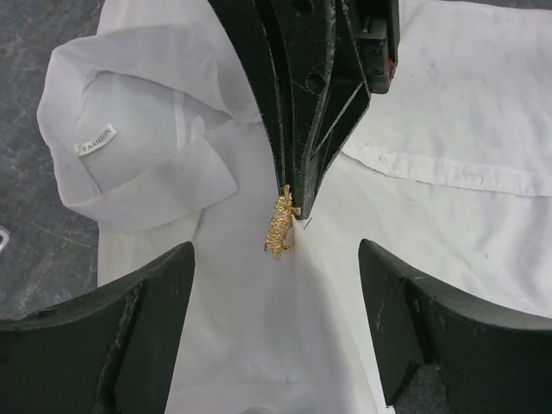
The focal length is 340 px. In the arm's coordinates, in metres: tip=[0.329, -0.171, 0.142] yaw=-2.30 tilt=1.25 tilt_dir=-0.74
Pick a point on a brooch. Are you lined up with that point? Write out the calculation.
Brooch: at (280, 226)
Going straight down, the gripper lands at: (275, 290)
Offset right in the image ~ 0.002 m
Offset up in the image ~ 0.019 m
Image right, in the arm's axes = (cos(yaw), sin(yaw)) = (cos(-2.30), sin(-2.30)) = (-0.666, -0.746)
Image up, in the arm's axes = (-sin(yaw), cos(yaw)) = (0.746, -0.666)
Move = offset right * image right + offset up * image up = 0.002 * (-0.666, -0.746) + 0.019 * (0.746, -0.666) = (0.013, -0.014) m
Goal = tip + move = (0.329, -0.171) + (0.013, -0.014) = (0.342, -0.185) m
Length of the move = sqrt(0.013**2 + (-0.014)**2) = 0.019 m
Lined up (within 0.02 m)? 0.019 < 0.02, so yes
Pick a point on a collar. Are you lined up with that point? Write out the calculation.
Collar: at (160, 190)
Going straight down, the gripper lands at: (275, 290)
Offset right in the image ~ -0.089 m
Offset up in the image ~ 0.073 m
Image right, in the arm's axes = (cos(yaw), sin(yaw)) = (cos(-2.30), sin(-2.30)) = (-0.666, -0.746)
Image up, in the arm's axes = (-sin(yaw), cos(yaw)) = (0.746, -0.666)
Move = offset right * image right + offset up * image up = -0.089 * (-0.666, -0.746) + 0.073 * (0.746, -0.666) = (0.114, 0.018) m
Goal = tip + move = (0.329, -0.171) + (0.114, 0.018) = (0.443, -0.153) m
Length of the move = sqrt(0.114**2 + 0.018**2) = 0.115 m
Lined up (within 0.02 m)? 0.115 >= 0.02, so no
